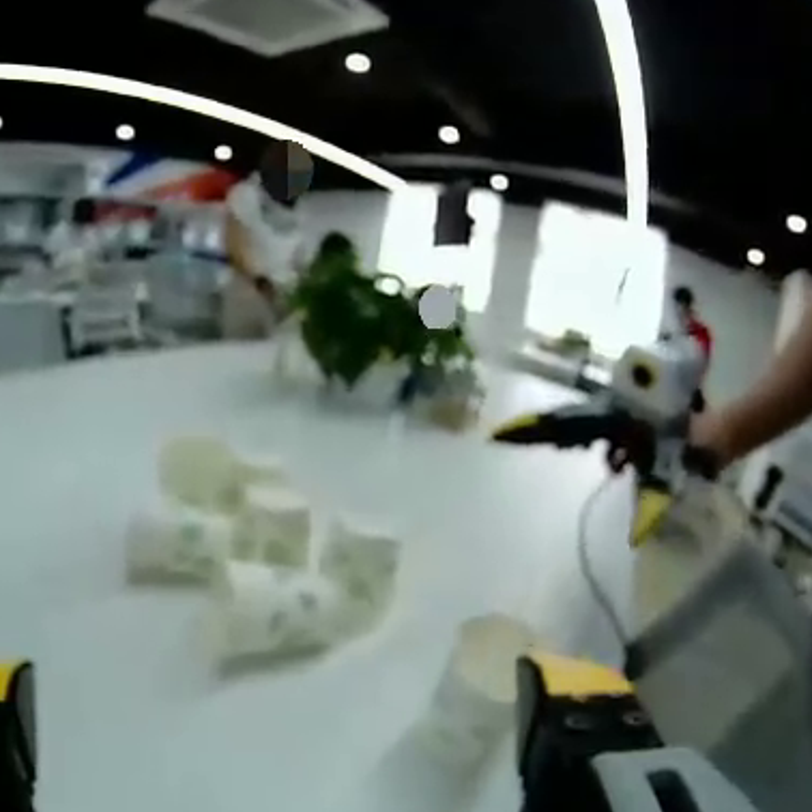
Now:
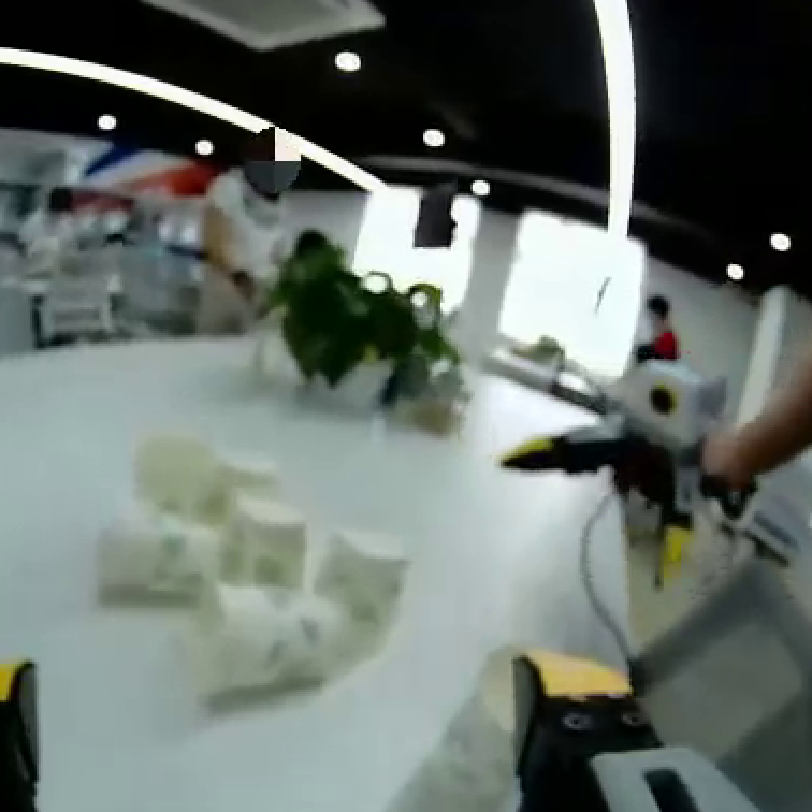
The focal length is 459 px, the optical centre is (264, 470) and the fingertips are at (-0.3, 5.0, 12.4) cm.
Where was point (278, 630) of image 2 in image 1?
[278, 602]
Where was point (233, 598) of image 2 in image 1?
[240, 575]
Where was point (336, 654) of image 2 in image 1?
[333, 627]
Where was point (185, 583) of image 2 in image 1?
[200, 565]
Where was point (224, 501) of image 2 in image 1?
[238, 493]
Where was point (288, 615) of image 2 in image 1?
[288, 589]
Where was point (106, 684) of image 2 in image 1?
[129, 654]
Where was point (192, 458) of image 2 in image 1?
[210, 456]
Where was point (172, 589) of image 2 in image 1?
[190, 570]
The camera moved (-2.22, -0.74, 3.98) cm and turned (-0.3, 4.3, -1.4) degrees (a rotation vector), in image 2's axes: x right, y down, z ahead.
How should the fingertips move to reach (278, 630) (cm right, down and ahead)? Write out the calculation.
Same point in image 1: (278, 602)
Lens distortion: small
Without the rotation = (278, 602) rotated by (0.3, -4.3, 1.4) degrees = (240, 599)
Disparity in x = 240 − 278 = -38 px
Pixels from centre = 240 − 264 = -24 px
Depth = (focal length × move right − pixels from centre × move ahead) ÷ disparity = (459 × (-2.22) − (-24) × 3.98) ÷ (-38) = (-1018.98 − (-95.52)) ÷ (-38) = -923.46 ÷ (-38) = 24.3 cm
Right of the camera ≈ 0.8 cm
Down from the camera ≈ 8.8 cm
From the fingertips = (right, down, depth) − fingertips = (0.8, 8.8, 24.3) − (-0.3, 5.0, 12.4) = (1.1, 3.8, 11.9) cm
If I closed now, would that point be between the fingertips? no
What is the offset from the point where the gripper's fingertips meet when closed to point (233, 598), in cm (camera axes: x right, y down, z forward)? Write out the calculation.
Same point in image 1: (240, 575)
Lens distortion: small
Without the rotation = (240, 575) rotated by (0.3, -4.3, 1.4) degrees = (203, 572)
Disparity in x = 203 − 233 = -30 px
Pixels from centre = 203 − 264 = -61 px
Depth = (focal length × move right − pixels from centre × move ahead) ÷ disparity = (459 × (-2.22) − (-61) × 3.98) ÷ (-30) = (-1018.98 − (-242.78)) ÷ (-30) = -776.2 ÷ (-30) = 25.9 cm
Right of the camera ≈ -1.8 cm
Down from the camera ≈ 7.4 cm
From the fingertips = (right, down, depth) − fingertips = (-1.8, 7.4, 25.9) − (-0.3, 5.0, 12.4) = (-1.5, 2.4, 13.5) cm
If I closed now, would that point be between the fingertips? no
